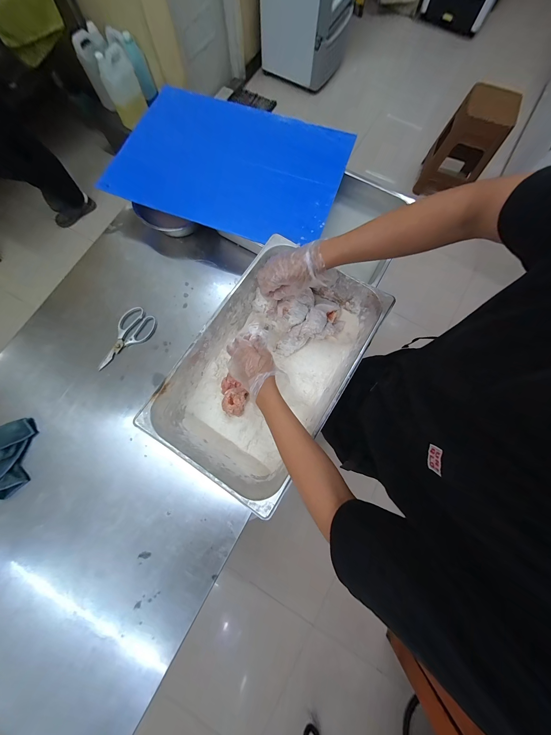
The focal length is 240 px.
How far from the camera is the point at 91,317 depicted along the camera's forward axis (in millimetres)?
666

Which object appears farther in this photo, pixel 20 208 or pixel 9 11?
pixel 20 208

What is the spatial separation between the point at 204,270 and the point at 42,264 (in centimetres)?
170.0

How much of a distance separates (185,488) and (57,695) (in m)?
0.548

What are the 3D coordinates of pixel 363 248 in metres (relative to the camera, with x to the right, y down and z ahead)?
(0.161, -0.218, 0.436)

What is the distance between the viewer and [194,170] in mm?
693

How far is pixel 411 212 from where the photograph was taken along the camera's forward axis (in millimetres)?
375

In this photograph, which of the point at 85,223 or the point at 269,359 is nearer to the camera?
the point at 269,359

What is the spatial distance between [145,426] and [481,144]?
92.24 inches

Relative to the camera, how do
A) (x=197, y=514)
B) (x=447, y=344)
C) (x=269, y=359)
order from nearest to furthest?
(x=447, y=344), (x=269, y=359), (x=197, y=514)

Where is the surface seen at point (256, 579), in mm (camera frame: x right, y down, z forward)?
(-101, 1152, 1302)

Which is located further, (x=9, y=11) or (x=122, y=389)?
(x=9, y=11)

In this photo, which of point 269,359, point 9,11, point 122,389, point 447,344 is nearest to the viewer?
point 447,344

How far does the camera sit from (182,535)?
56.5 centimetres

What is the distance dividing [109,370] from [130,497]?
328 mm

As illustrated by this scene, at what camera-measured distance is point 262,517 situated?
0.435 metres

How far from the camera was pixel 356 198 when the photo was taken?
27.56 inches

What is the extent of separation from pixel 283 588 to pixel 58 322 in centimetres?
164.3

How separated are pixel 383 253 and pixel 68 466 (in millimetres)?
865

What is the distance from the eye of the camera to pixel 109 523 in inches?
22.50

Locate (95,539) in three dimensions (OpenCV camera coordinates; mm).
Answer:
(-426, 407, 565)

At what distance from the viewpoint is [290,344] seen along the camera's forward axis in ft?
2.105

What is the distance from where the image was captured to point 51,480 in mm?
595
